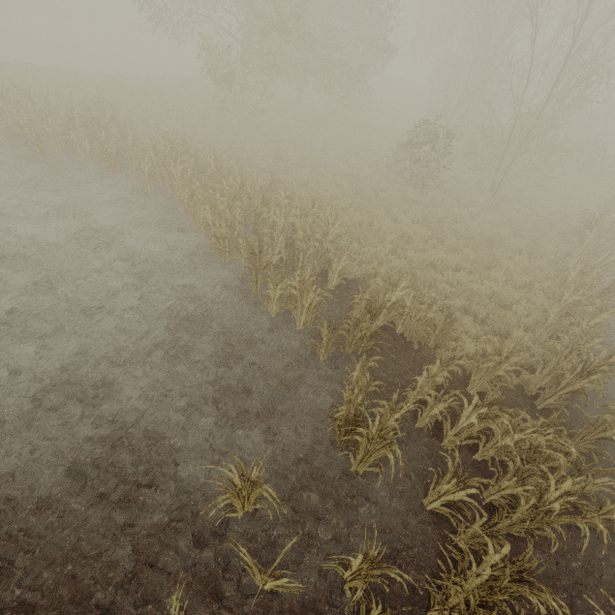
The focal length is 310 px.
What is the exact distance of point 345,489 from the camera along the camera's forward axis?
17.8ft

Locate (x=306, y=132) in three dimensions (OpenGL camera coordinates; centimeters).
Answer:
(-6, 1127, -1988)

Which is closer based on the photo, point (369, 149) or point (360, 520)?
point (360, 520)

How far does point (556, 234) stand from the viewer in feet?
46.3

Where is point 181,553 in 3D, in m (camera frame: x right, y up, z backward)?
(-1.82, -3.55, -4.48)

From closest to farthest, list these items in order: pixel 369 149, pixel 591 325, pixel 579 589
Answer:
pixel 579 589 < pixel 591 325 < pixel 369 149

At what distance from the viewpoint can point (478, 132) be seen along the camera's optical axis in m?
18.9

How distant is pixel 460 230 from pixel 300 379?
9.99 m

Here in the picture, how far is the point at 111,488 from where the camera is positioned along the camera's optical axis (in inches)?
194

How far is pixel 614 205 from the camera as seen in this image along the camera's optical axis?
16603mm

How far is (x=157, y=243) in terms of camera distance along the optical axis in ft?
31.8

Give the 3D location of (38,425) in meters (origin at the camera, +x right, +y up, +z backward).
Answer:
(-4.70, -2.06, -5.42)

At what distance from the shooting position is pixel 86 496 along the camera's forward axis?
480 cm

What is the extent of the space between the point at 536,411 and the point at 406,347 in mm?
3216

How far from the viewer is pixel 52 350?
257 inches

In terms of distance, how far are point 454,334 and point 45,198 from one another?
45.2 feet

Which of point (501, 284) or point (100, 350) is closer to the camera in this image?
point (100, 350)

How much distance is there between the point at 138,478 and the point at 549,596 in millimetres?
5666

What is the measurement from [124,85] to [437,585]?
27.1 meters

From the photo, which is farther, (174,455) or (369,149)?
(369,149)

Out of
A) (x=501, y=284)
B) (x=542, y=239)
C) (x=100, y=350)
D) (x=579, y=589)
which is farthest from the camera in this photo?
(x=542, y=239)
